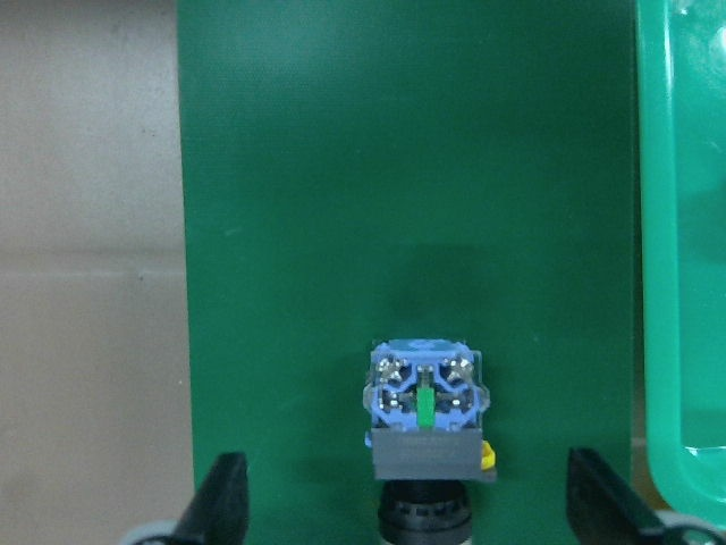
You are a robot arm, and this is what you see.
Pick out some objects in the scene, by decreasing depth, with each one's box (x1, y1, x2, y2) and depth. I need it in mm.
green plastic tray: [638, 0, 726, 526], 235 mm
green mat: [178, 0, 636, 545], 172 mm
black cylindrical knob: [378, 480, 472, 545], 159 mm
blue mechanical component: [363, 338, 496, 480], 150 mm

